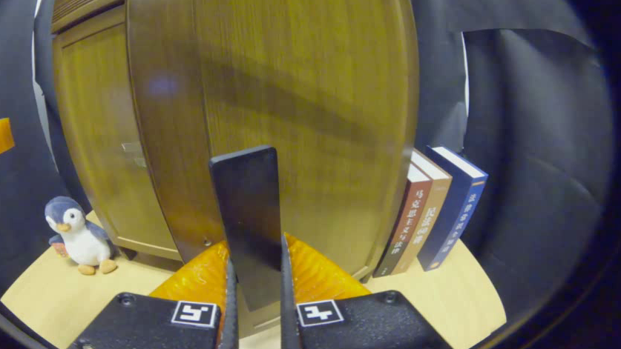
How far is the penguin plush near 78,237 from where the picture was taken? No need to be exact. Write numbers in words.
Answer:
thirty-two centimetres
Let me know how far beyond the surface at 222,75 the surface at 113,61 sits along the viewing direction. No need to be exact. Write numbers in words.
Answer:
seven centimetres
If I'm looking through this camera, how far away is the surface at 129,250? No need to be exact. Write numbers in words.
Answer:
forty-four centimetres
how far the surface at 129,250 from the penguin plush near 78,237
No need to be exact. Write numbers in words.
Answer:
fourteen centimetres
